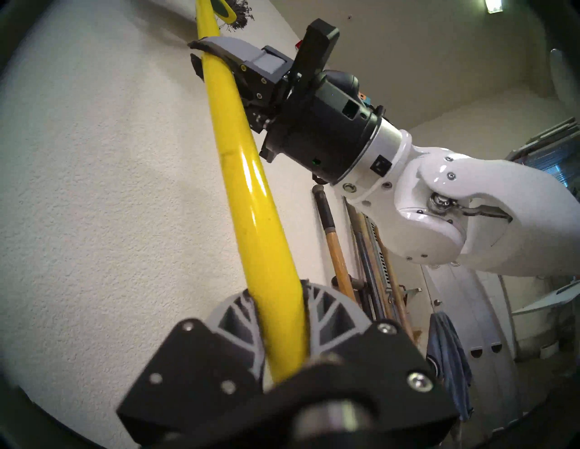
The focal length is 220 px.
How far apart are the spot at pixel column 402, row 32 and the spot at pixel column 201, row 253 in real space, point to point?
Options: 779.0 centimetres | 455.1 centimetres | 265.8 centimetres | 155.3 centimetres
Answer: 265.8 centimetres
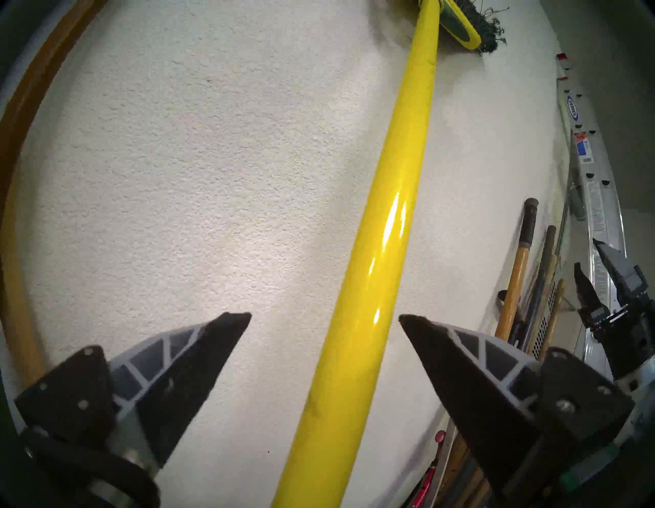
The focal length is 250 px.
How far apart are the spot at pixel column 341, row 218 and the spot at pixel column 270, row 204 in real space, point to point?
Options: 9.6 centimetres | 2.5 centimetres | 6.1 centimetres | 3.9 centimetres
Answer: 9.6 centimetres
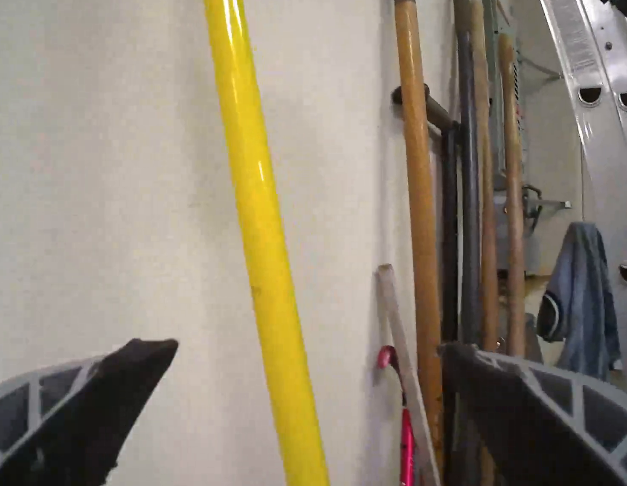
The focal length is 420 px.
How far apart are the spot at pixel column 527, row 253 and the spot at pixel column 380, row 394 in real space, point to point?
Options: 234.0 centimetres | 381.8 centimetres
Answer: 234.0 centimetres
